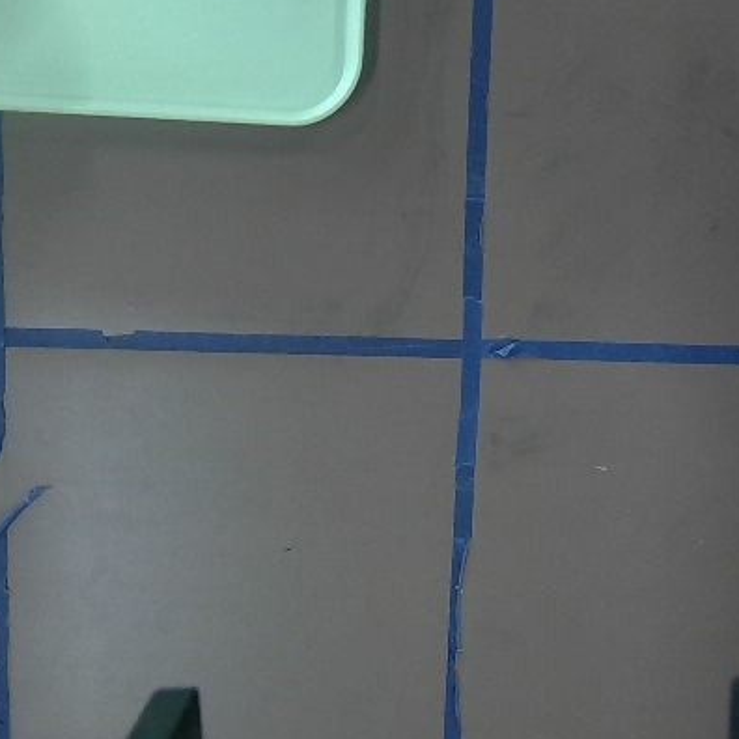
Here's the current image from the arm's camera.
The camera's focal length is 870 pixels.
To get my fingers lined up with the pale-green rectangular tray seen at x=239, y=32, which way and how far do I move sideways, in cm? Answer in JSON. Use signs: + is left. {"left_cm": 9.1}
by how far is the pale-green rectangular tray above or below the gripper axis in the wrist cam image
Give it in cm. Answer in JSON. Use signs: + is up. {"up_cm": 20.5}
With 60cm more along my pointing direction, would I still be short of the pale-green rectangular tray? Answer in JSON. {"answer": false}
